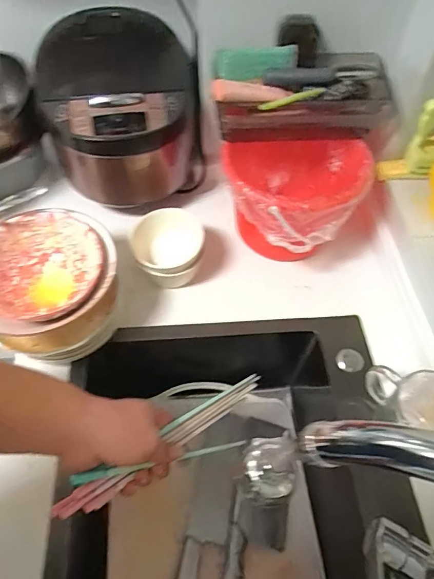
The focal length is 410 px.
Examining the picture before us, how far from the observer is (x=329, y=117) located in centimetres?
60.2

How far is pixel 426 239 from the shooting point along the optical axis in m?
0.632

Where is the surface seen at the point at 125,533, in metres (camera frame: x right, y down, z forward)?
(-0.134, 0.357, 0.601)

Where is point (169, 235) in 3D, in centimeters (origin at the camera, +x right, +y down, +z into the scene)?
(-8.1, -9.1, 68.7)

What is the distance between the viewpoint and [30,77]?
69.4cm

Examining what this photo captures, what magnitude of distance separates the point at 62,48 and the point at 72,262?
1.211 feet

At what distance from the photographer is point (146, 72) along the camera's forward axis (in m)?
0.756

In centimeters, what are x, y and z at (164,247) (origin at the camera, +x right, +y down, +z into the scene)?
(-8.9, -7.2, 69.6)

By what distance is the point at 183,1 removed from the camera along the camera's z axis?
718mm

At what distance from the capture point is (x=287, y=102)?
1.843ft

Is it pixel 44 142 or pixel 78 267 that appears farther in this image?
pixel 44 142

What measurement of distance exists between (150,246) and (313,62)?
37.1 centimetres

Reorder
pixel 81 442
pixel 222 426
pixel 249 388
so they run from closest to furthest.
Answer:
pixel 81 442, pixel 249 388, pixel 222 426

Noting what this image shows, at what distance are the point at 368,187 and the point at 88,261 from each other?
16.57 inches

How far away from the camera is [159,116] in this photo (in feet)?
2.012

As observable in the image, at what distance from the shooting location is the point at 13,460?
0.530m

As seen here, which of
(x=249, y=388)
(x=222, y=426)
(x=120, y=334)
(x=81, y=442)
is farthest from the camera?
(x=222, y=426)

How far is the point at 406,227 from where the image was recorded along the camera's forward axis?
0.651 metres

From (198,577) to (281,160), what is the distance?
682 mm

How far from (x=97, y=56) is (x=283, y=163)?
1.225ft

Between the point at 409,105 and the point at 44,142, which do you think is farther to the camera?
the point at 44,142

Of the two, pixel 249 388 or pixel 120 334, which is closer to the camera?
pixel 249 388

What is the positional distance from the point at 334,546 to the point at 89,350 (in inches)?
17.81
